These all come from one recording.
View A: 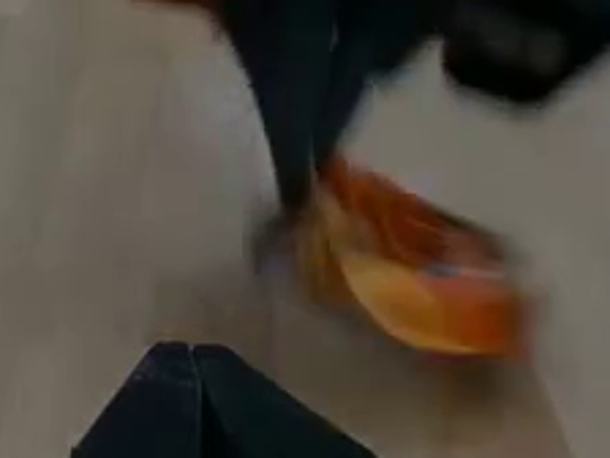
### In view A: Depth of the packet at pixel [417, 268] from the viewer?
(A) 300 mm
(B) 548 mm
(A) 300 mm

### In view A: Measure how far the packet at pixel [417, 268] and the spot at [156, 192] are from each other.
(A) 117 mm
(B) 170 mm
(A) 117 mm

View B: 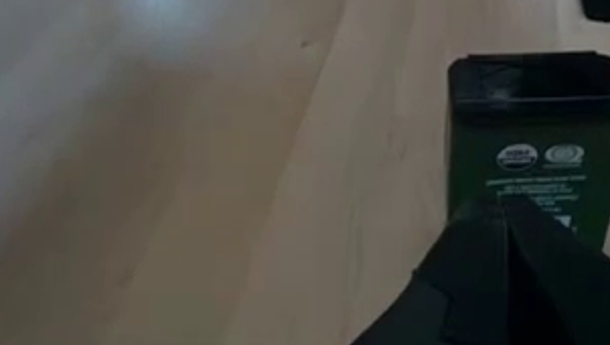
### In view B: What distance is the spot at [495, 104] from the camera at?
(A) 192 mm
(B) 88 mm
(A) 192 mm

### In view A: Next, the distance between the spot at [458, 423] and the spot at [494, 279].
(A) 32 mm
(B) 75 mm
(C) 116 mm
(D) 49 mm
(D) 49 mm

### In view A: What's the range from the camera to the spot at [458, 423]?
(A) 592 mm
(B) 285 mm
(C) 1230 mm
(B) 285 mm

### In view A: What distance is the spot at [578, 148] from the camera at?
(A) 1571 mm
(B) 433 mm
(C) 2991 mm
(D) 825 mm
(B) 433 mm

